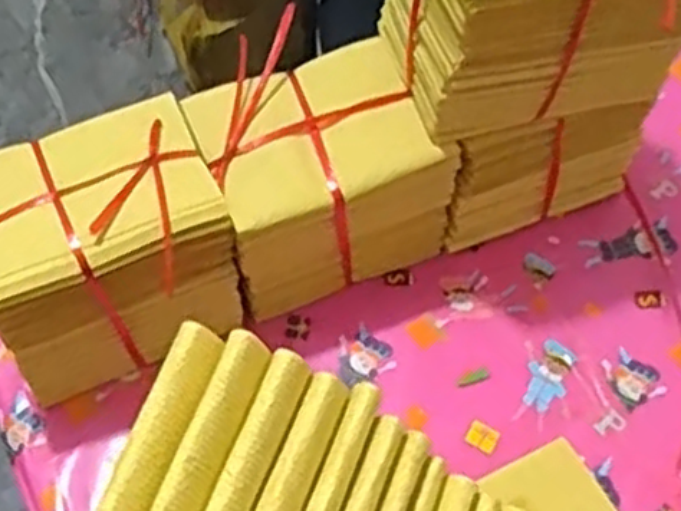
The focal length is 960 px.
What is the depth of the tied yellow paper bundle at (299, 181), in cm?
71.3
